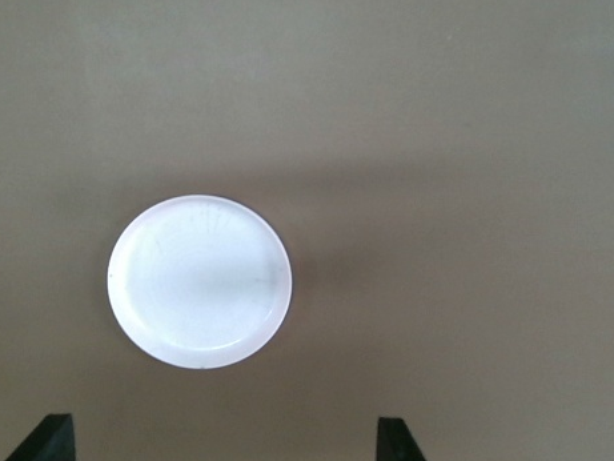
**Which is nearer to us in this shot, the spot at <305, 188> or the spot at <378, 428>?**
the spot at <378, 428>

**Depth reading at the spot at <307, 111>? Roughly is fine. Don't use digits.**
five hundred six millimetres

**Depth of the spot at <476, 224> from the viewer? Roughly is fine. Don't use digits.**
five hundred fifty-five millimetres

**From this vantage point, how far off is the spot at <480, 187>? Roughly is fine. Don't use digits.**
five hundred forty-six millimetres

